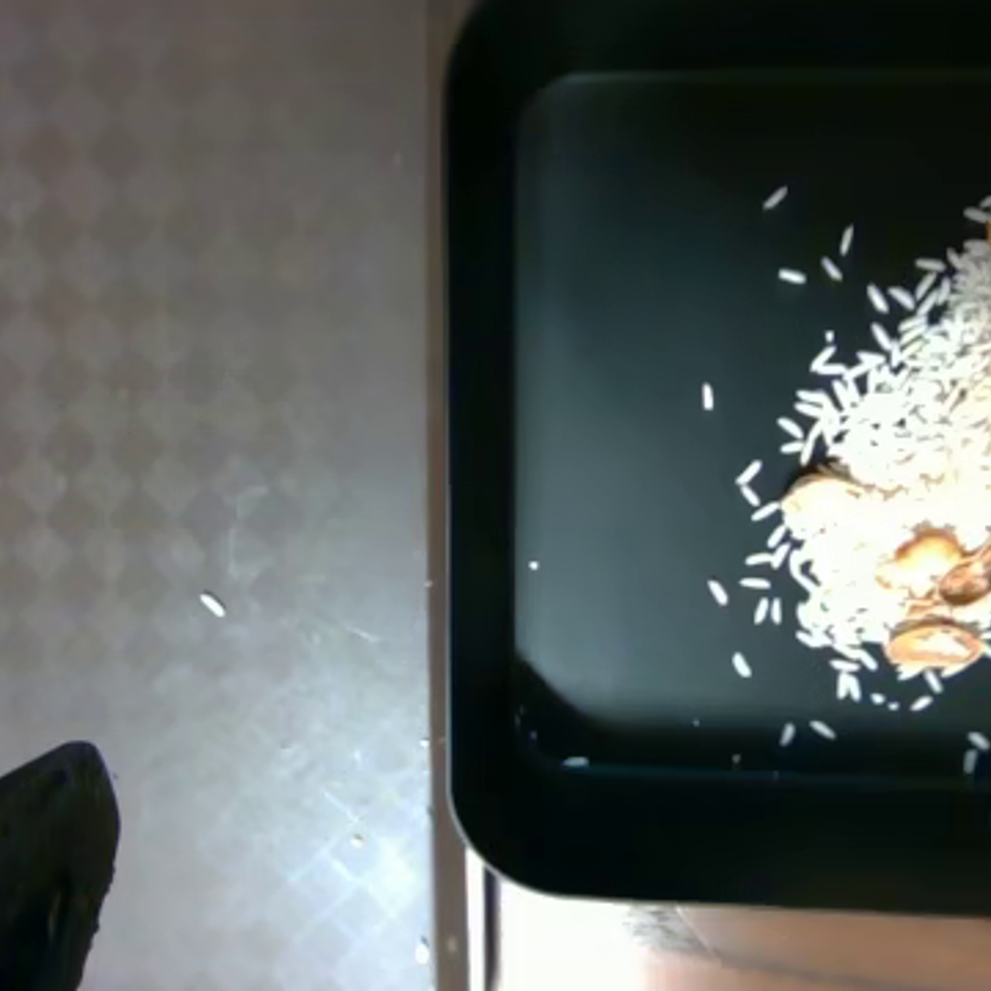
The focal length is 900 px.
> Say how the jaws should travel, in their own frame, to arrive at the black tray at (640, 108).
right 2.2 cm / up 6.6 cm / forward 14.7 cm
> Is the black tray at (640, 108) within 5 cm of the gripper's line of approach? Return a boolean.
false
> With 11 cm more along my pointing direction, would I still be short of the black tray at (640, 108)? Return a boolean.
true
